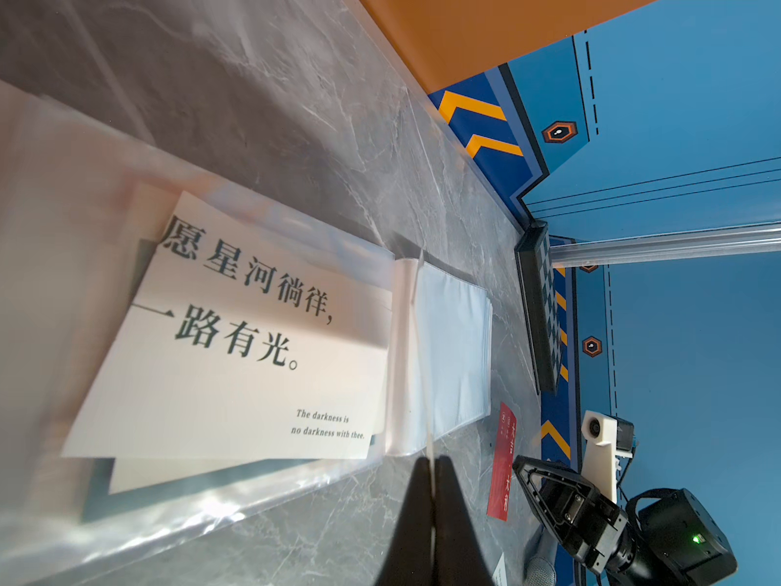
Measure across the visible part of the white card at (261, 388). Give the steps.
Actual size ≈ 14.2 cm
Edges: (122, 323), (369, 439)
Apparent size = √((369 − 122)² + (439 − 323)²) = 273 px
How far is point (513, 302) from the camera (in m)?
0.590
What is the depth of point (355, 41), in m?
0.254
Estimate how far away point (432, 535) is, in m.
0.069
